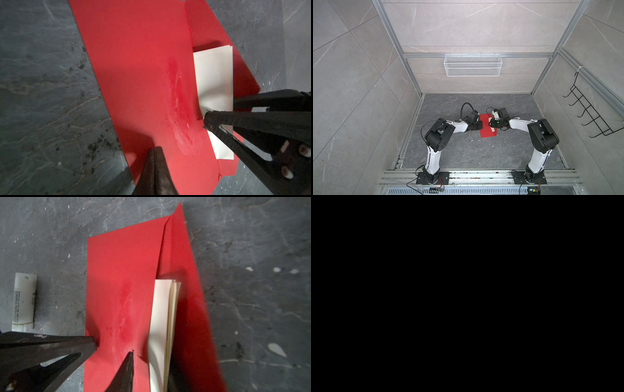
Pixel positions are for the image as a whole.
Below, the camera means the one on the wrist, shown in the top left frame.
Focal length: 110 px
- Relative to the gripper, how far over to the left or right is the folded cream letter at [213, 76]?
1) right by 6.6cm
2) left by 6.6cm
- 1) right by 6.6cm
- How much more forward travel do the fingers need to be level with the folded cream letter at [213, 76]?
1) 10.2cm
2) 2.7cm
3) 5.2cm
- 3) 5.2cm
